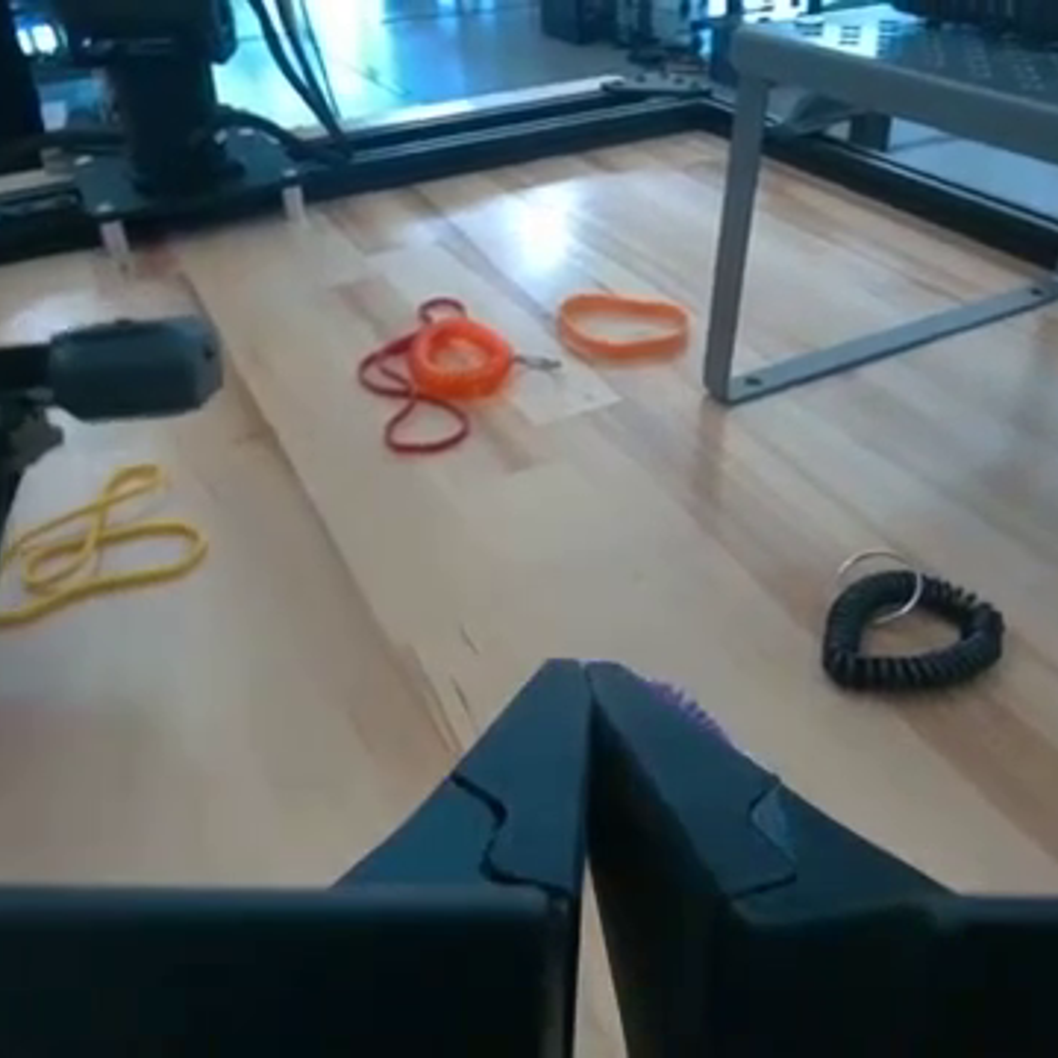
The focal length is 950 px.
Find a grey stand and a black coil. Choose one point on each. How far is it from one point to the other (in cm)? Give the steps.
Grey stand: pixel (733, 386), depth ≈ 38.9 cm
Black coil: pixel (930, 671), depth ≈ 25.5 cm
Gap across the image ≈ 10.0 cm
Depth gap = 38.9 − 25.5 = 13.4 cm
Distance = √(gap across the image² + depth gap²) = √(10.0² + 13.4²) = 16.7 cm
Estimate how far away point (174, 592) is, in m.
0.307
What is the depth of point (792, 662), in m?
0.271
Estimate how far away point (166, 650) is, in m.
0.285
